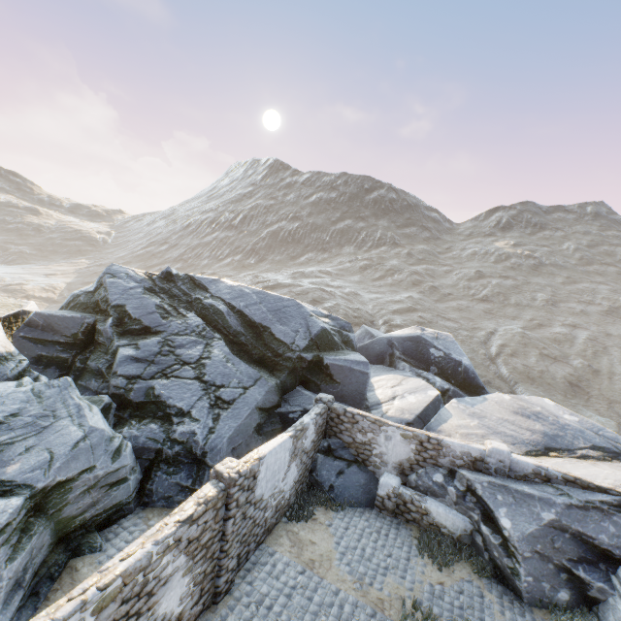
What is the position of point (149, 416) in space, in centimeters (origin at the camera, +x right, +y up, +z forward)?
(-579, -383, 1120)

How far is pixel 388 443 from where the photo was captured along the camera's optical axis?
11.9m

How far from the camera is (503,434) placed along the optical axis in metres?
13.9

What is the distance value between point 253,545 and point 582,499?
9.83 m

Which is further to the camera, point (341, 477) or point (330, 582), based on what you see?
point (341, 477)

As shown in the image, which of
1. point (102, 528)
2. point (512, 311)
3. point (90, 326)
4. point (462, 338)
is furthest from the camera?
point (512, 311)

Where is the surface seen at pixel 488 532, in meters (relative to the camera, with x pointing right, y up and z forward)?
(5.52, -6.87, 9.62)

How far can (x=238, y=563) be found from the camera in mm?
8188

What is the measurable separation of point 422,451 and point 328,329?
8056mm

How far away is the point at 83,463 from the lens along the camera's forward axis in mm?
8102

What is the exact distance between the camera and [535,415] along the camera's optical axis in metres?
15.5

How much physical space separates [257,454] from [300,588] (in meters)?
3.53

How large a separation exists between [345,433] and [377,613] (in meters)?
5.43

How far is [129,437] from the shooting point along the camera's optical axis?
10.3 metres

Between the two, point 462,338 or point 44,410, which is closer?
point 44,410

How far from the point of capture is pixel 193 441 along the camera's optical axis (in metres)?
10.4

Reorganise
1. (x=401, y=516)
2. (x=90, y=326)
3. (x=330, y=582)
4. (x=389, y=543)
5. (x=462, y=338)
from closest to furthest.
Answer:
1. (x=330, y=582)
2. (x=389, y=543)
3. (x=401, y=516)
4. (x=90, y=326)
5. (x=462, y=338)

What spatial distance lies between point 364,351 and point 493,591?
14000 mm

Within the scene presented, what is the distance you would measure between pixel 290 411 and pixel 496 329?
3961cm

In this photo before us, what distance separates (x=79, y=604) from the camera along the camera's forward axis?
14.5ft

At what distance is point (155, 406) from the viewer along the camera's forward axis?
11312 mm

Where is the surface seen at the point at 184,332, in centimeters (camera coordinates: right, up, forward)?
(-568, -99, 1405)
